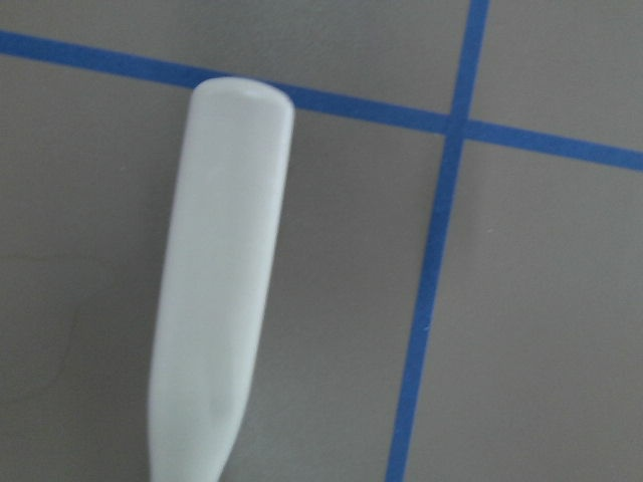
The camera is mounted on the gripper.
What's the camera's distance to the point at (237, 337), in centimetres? 17.6 centimetres.
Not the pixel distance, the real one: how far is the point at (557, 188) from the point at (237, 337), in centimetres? 18.0 centimetres.
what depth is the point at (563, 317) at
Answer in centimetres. 25.0 centimetres.
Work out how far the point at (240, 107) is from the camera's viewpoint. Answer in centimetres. 16.8 centimetres.
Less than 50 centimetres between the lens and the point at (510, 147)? Yes.
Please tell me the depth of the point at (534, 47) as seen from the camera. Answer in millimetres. 235 millimetres.
